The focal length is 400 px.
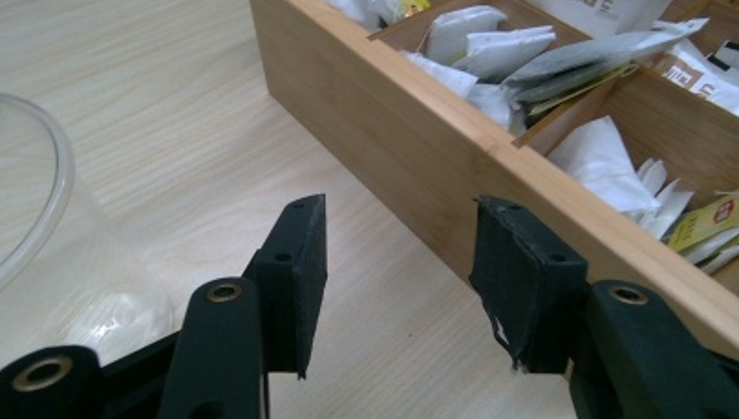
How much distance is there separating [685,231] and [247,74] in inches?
9.53

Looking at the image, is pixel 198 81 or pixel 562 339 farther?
pixel 198 81

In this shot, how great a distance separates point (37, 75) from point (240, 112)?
13.6 centimetres

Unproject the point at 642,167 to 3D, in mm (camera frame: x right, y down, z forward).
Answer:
(112, -17, 162)

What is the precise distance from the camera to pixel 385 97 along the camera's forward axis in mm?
151

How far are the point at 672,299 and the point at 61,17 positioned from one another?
38.5 cm

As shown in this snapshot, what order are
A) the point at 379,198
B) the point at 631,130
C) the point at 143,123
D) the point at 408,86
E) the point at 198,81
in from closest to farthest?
the point at 408,86 < the point at 631,130 < the point at 379,198 < the point at 143,123 < the point at 198,81

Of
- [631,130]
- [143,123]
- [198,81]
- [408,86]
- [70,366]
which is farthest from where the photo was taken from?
[198,81]

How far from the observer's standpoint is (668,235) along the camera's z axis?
0.154 m

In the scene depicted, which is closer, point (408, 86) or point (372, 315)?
point (408, 86)

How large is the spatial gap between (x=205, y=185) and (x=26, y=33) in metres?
0.198

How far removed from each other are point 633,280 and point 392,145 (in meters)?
0.097

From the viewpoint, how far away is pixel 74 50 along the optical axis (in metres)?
0.262

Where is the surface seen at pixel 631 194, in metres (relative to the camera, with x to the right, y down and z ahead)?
(0.089, -0.005, 0.134)

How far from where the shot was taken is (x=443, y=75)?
0.490ft

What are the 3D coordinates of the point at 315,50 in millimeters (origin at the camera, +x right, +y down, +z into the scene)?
(-24, -69, 172)

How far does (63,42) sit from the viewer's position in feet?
0.875

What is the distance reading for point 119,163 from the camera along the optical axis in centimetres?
21.0

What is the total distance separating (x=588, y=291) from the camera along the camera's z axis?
71 mm

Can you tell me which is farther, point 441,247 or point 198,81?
point 198,81

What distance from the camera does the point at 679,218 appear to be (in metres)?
0.157

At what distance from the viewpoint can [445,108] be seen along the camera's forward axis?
13.3 centimetres

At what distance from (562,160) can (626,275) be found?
0.057m
